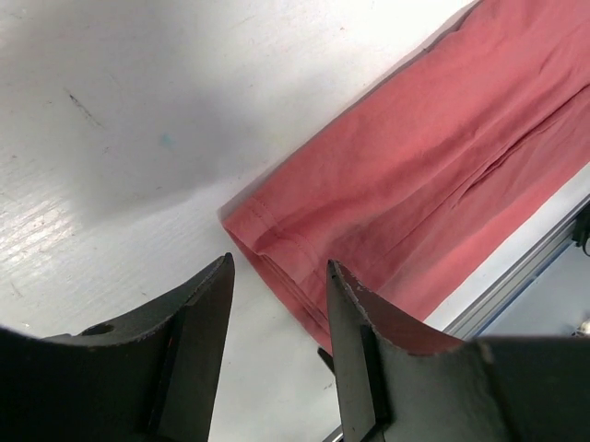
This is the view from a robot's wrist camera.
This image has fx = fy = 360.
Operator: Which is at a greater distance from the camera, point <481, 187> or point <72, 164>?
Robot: Point <481, 187>.
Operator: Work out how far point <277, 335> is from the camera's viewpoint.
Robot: About 26.2cm from the camera.
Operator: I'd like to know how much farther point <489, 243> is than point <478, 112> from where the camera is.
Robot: Estimated 10.5cm.
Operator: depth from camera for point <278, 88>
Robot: Roughly 17.7cm from the viewpoint.
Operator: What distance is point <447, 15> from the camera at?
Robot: Its depth is about 21.3cm.
